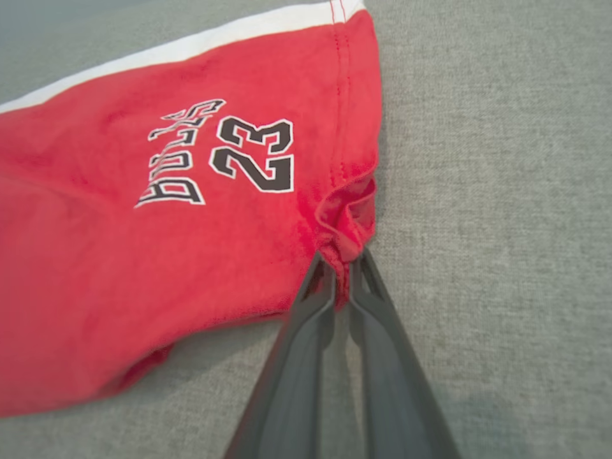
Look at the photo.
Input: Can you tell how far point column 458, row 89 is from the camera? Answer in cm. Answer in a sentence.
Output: It's roughly 12.9 cm from the lens.
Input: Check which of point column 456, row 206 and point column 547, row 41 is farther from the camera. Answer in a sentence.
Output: Point column 547, row 41 is further away.
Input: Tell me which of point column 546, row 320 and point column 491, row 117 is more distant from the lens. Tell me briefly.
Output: Looks like point column 491, row 117.
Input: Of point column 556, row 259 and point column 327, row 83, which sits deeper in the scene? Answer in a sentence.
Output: It's point column 327, row 83.
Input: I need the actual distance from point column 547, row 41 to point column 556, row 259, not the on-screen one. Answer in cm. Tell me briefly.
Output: approx 10.7 cm
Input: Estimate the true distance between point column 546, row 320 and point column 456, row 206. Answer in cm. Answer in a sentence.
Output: That's roughly 4.4 cm.
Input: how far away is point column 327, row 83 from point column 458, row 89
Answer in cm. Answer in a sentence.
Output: It's about 5.5 cm.
